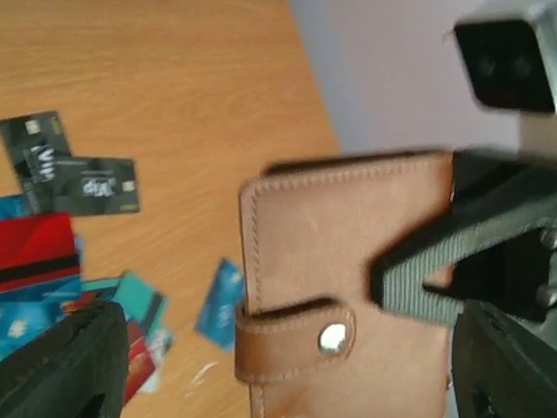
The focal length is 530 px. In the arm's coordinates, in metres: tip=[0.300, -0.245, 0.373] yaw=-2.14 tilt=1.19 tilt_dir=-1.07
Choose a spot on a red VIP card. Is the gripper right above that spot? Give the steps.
Red VIP card: at (18, 253)
Spot straight below the gripper: left of the picture
Error right in the picture ≈ 0.093 m
Error up in the picture ≈ 0.100 m
Picture right, in the arm's axes = (cos(yaw), sin(yaw)) = (cos(-2.14), sin(-2.14)) = (-0.539, -0.842)
Picture up, in the arm's axes = (-sin(yaw), cos(yaw)) = (0.842, -0.539)
Move = error right × picture right + error up × picture up = 0.093 × (-0.539, -0.842) + 0.100 × (0.842, -0.539) = (0.034, -0.132) m
New position = tip + move = (0.300, -0.245) + (0.034, -0.132) = (0.334, -0.377) m
Distance to move = √(0.034² + (-0.132)²) = 0.136 m
Lined up (within 0.02 m)? 0.136 ≥ 0.02, so no
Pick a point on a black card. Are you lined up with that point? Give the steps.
Black card: at (34, 138)
Spot straight below the gripper: left of the picture
Error right in the picture ≈ 0.082 m
Error up in the picture ≈ 0.197 m
Picture right, in the arm's axes = (cos(yaw), sin(yaw)) = (cos(-2.14), sin(-2.14)) = (-0.539, -0.842)
Picture up, in the arm's axes = (-sin(yaw), cos(yaw)) = (0.842, -0.539)
Move = error right × picture right + error up × picture up = 0.082 × (-0.539, -0.842) + 0.197 × (0.842, -0.539) = (0.122, -0.175) m
New position = tip + move = (0.300, -0.245) + (0.122, -0.175) = (0.422, -0.420) m
Distance to move = √(0.122² + (-0.175)²) = 0.213 m
Lined up (within 0.02 m)? 0.213 ≥ 0.02, so no
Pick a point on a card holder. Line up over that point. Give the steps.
Card holder: at (346, 376)
Spot straight below the gripper: left of the picture
Error right in the picture ≈ 0.078 m
Error up in the picture ≈ -0.001 m
Picture right, in the arm's axes = (cos(yaw), sin(yaw)) = (cos(-2.14), sin(-2.14)) = (-0.539, -0.842)
Picture up, in the arm's axes = (-sin(yaw), cos(yaw)) = (0.842, -0.539)
Move = error right × picture right + error up × picture up = 0.078 × (-0.539, -0.842) + (-0.001) × (0.842, -0.539) = (-0.043, -0.065) m
New position = tip + move = (0.300, -0.245) + (-0.043, -0.065) = (0.257, -0.310) m
Distance to move = √((-0.043)² + (-0.065)²) = 0.078 m
Already lined up (within 0.02 m)? 0.078 ≥ 0.02, so no
